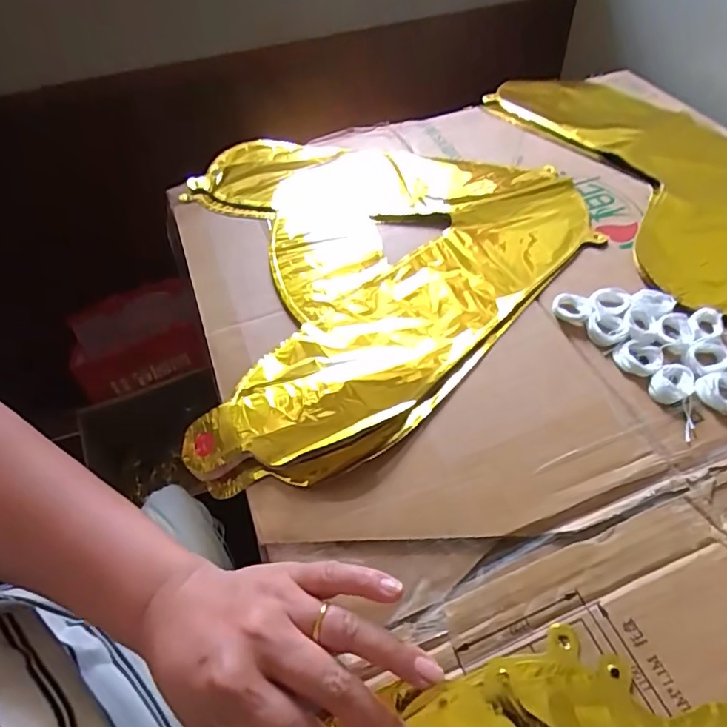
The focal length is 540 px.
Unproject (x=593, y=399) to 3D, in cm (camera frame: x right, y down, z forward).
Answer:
(15.7, 2.5, 36.8)

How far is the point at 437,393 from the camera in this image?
373mm

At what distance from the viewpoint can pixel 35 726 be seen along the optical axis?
0.28m

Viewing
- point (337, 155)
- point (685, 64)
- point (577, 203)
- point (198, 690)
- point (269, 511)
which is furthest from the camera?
point (685, 64)

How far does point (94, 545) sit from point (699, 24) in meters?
1.18

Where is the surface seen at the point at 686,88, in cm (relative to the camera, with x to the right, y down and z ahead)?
(61.2, -52.1, 102.2)

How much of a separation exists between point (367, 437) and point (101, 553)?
0.16 m

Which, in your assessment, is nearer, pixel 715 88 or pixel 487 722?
pixel 487 722

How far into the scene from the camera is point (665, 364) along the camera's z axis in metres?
0.38

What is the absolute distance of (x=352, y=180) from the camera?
54.4cm

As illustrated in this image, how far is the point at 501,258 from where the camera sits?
46.2 centimetres

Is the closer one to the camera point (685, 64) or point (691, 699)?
point (691, 699)

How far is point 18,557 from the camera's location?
11.53 inches

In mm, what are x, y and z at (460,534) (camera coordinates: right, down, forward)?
(56, 99, 314)

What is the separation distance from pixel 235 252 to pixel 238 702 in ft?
1.19

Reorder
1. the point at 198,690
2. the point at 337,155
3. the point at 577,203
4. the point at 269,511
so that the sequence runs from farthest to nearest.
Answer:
the point at 337,155 > the point at 577,203 > the point at 269,511 > the point at 198,690

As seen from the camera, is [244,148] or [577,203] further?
[244,148]

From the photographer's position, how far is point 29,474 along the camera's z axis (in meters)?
0.30

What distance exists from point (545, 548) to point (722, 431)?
5.84 inches

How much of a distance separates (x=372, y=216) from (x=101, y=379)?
2.223 feet

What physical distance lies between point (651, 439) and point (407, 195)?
317 mm

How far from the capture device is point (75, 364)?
0.95 m

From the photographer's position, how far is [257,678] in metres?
0.24
